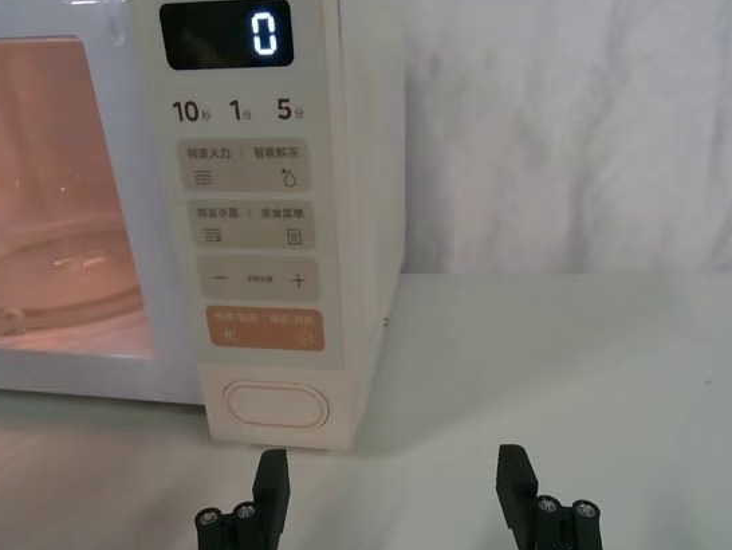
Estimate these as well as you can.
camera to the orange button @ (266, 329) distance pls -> About 10.1 inches.
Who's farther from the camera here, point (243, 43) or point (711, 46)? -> Point (711, 46).
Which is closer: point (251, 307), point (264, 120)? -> Point (264, 120).
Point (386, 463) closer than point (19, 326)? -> Yep.
